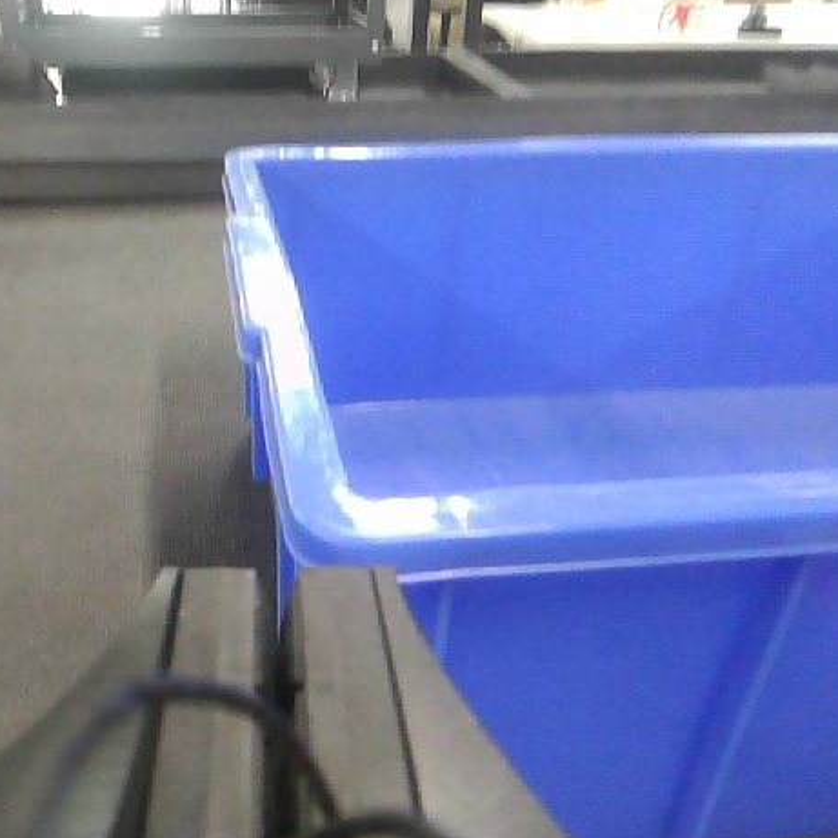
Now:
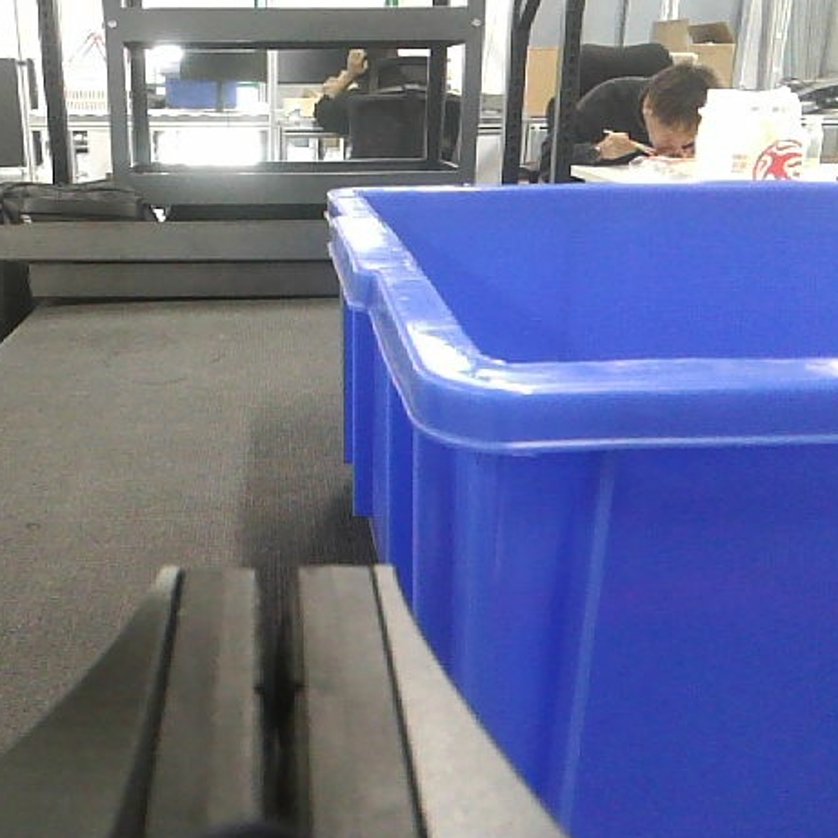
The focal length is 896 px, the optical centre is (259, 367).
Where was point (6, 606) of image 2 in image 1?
out of view
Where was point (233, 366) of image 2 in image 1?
[139, 289]
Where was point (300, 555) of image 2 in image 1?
[206, 518]
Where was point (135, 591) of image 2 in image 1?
[52, 564]
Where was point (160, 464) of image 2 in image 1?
[71, 414]
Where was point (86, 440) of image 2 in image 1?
out of view
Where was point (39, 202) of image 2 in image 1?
out of view
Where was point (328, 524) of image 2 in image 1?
[231, 480]
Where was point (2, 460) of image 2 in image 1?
out of view
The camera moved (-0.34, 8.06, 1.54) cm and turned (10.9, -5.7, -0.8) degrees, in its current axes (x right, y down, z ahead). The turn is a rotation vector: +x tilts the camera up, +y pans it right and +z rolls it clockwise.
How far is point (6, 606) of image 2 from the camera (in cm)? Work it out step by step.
In image 1: out of view, so can't triangulate
Depth by eye: about 42.2 cm
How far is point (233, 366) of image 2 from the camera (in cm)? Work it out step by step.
In image 1: (139, 289)
Lens distortion: small
Without the rotation = (139, 289) rotated by (-10.9, 5.7, 0.8) degrees = (229, 459)
Shift in y = 459 - 366 = 93 px
Pixels from centre = 459 - 367 = 92 px
Depth = (focal length * move down - pixels from centre * move ahead) / shift = (896 * 8.06 - 92 * 1.54) / 93 = (7221.76 - 141.68) / 93 = 7080.08 / 93 = 76.1 cm
